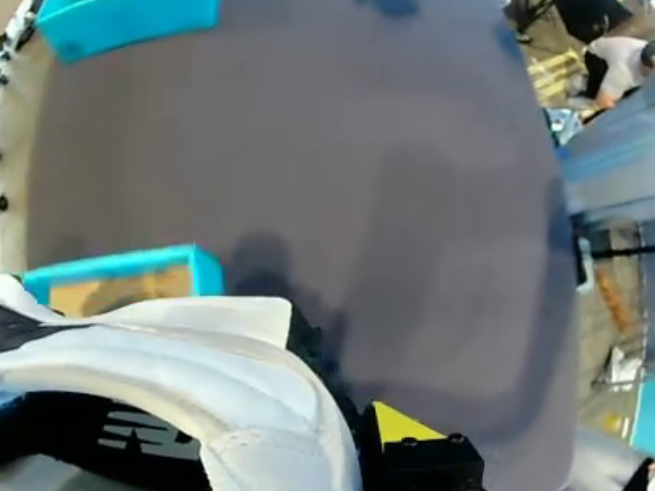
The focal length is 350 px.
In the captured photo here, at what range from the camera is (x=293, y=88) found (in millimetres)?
499

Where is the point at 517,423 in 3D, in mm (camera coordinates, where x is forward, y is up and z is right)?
(497, -321, 346)

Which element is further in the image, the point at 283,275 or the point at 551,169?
the point at 551,169

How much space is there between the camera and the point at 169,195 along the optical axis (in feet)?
1.48

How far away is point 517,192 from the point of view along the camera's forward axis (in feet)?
1.79

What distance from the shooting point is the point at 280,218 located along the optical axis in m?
0.47

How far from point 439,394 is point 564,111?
131.3cm

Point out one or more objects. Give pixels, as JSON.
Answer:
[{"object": "box", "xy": [124, 270]}, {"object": "shoe", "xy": [156, 381]}]

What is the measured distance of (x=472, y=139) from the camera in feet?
1.78

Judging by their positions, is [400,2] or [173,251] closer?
[173,251]

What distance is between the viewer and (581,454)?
2.327 feet

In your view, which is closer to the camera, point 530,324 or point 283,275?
point 283,275

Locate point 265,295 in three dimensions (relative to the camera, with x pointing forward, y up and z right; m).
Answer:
(0.456, -0.066, -0.084)

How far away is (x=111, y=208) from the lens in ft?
1.42

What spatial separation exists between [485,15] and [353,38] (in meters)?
0.36

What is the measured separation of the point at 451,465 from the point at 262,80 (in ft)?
1.79

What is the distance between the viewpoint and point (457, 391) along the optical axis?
48.4 centimetres

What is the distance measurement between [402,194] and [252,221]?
0.22 m
